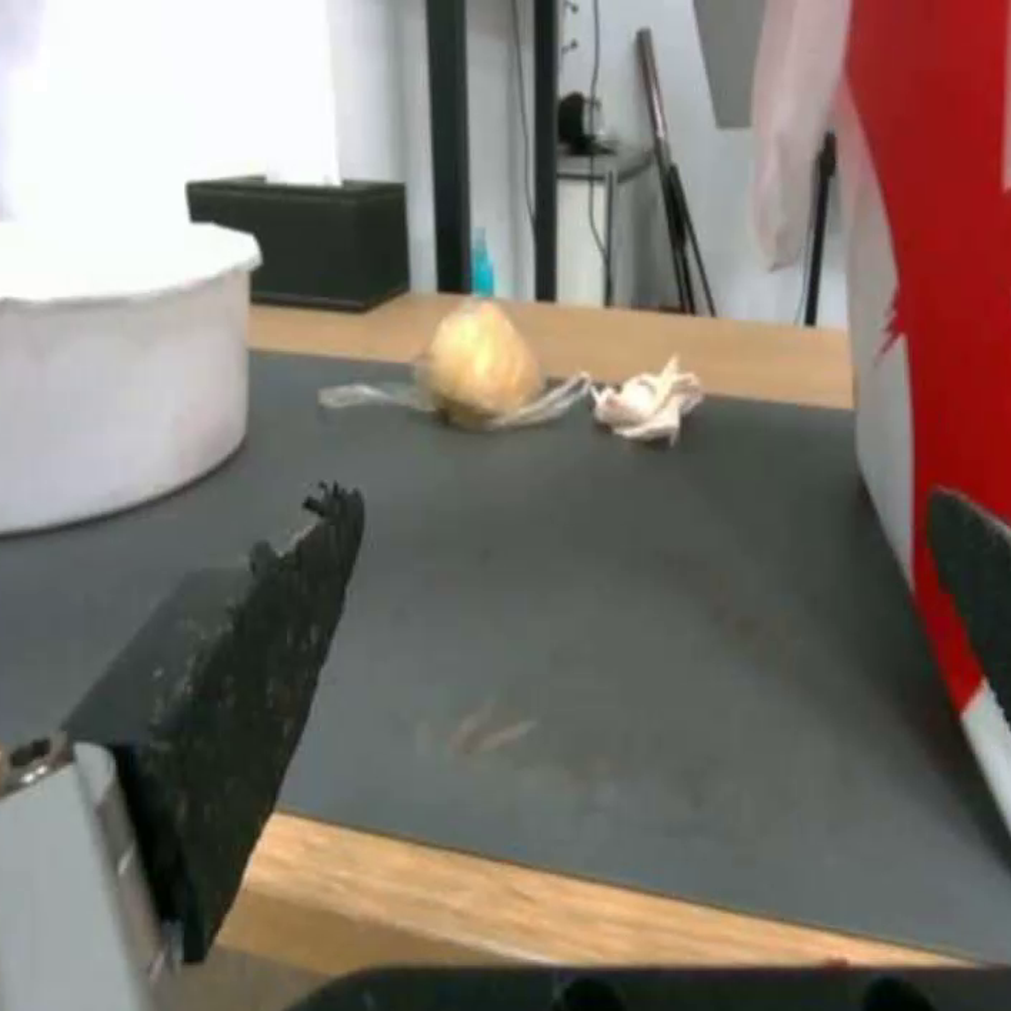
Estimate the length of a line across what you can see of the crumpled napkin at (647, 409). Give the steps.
Real size ~ 7.5 cm
Edge pixels: (605, 426), (701, 389)
Size in pixels = sqrt((701 - 605)**2 + (426 - 389)**2) = 103 px
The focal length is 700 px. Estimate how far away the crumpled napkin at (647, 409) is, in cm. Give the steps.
Depth = focal length * real size / size in pixels = 700 * 7.5 / 103 = 51.0 cm
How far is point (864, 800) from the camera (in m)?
0.242
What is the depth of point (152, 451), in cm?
36.9
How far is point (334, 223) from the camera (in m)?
0.732
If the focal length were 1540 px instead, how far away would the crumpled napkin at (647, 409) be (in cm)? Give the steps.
Depth = focal length * real size / size in pixels = 1540 * 7.5 / 103 = 112.1 cm
